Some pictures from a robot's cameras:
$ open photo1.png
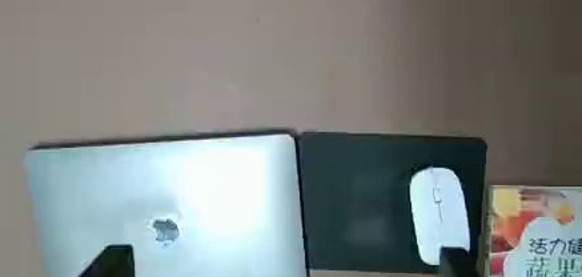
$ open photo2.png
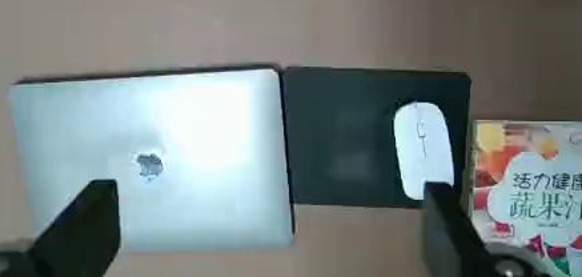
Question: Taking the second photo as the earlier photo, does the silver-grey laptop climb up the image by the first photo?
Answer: No.

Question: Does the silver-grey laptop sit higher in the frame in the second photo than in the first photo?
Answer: Yes.

